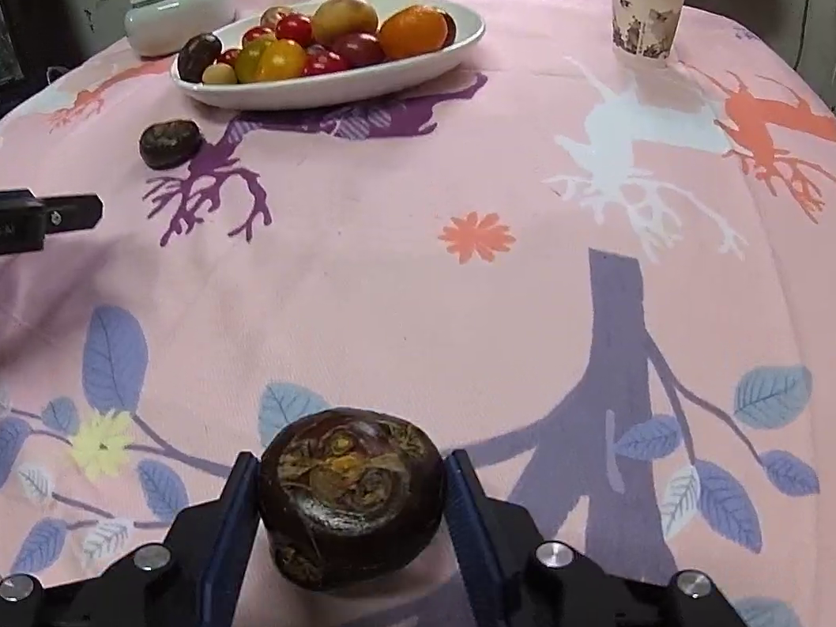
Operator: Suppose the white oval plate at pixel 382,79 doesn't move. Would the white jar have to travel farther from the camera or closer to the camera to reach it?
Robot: closer
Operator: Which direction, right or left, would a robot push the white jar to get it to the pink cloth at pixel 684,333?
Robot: right
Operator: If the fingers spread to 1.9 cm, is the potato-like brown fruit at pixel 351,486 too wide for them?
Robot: yes
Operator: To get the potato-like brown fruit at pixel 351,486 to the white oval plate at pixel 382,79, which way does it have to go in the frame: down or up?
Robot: up
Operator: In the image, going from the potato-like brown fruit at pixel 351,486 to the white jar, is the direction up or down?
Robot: up
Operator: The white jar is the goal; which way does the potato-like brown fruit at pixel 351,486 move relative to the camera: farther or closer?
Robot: farther
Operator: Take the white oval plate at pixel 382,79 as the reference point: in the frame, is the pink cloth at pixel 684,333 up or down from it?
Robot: down
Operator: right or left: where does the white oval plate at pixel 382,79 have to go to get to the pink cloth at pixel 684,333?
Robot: right
